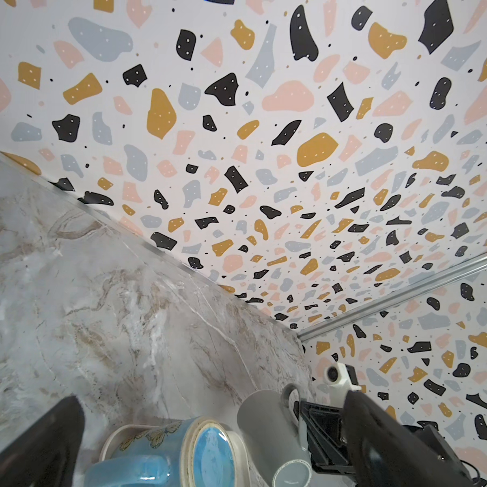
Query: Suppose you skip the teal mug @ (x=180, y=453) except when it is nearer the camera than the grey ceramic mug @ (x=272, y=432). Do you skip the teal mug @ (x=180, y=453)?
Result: no
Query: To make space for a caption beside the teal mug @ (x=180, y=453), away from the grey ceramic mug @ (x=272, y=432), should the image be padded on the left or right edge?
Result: left
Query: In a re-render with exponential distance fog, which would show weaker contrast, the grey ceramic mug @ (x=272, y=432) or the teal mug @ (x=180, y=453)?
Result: the grey ceramic mug
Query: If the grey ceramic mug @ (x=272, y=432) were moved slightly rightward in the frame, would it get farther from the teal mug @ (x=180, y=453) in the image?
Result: yes
